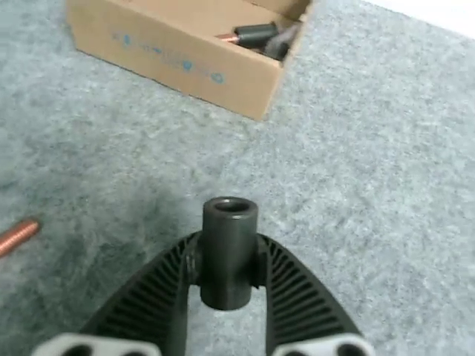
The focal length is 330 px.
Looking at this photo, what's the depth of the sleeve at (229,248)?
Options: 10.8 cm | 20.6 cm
10.8 cm
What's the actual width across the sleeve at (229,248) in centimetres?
1.9 cm
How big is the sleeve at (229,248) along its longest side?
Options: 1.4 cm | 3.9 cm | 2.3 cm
3.9 cm
